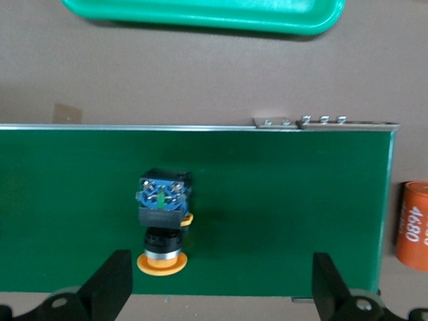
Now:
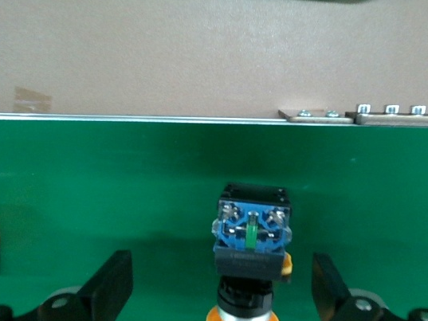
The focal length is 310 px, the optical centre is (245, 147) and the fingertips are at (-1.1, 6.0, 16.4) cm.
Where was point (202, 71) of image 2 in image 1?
[196, 89]
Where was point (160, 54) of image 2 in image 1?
[165, 78]
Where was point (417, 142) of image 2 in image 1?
[338, 141]
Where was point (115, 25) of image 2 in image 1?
[131, 57]
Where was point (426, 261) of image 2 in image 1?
[346, 222]
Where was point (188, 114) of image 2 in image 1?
[186, 122]
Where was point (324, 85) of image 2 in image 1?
[285, 99]
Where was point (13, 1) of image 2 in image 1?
[55, 40]
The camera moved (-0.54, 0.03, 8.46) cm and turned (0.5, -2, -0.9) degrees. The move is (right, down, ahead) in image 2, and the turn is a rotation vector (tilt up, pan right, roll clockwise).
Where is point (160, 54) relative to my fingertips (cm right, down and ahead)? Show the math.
Same point in image 1: (165, 78)
Lens distortion: small
With the camera's turn undone = (165, 78) rotated by (-0.5, 2, 0.9) degrees = (178, 80)
Parallax in y = 80 - 54 = 26 px
Pixels from centre = 80 - 147 = -67 px
Depth = (focal length × move down - pixels from centre × move ahead) / parallax = (310 × 0.03 - (-67) × 8.46) / 26 = (9.3 - (-566.82)) / 26 = 576.12 / 26 = 22.2 cm
Right of the camera = (x - centre x) × depth / focal length = (160 - 245) × 22.2 / 310 = -6.1 cm
Down from the camera = (y - centre y) × depth / focal length = (54 - 147) × 22.2 / 310 = -6.7 cm
Offset = (right, down, depth) - fingertips = (-6.1, -6.7, 22.2) - (-1.1, 6.0, 16.4) = (-5.0, -12.7, 5.8) cm
Between the fingers? no
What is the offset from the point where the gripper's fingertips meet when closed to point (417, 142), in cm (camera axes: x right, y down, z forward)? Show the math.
Same point in image 1: (338, 141)
Lens distortion: small
With the camera's turn undone = (338, 141) rotated by (-0.5, 2, 0.9) degrees = (350, 145)
Parallax in x = 350 - 417 = -67 px
Pixels from centre = 350 - 245 = 105 px
Depth = (focal length × move right - pixels from centre × move ahead) / parallax = (310 × (-0.54) - 105 × 8.46) / (-67) = (-167.4 - 888.3) / (-67) = -1055.7 / (-67) = 15.8 cm
Right of the camera = (x - centre x) × depth / focal length = (417 - 245) × 15.8 / 310 = 8.8 cm
Down from the camera = (y - centre y) × depth / focal length = (142 - 147) × 15.8 / 310 = -0.3 cm
Offset = (right, down, depth) - fingertips = (8.8, -0.3, 15.8) - (-1.1, 6.0, 16.4) = (9.9, -6.3, -0.6) cm
Between the fingers? no
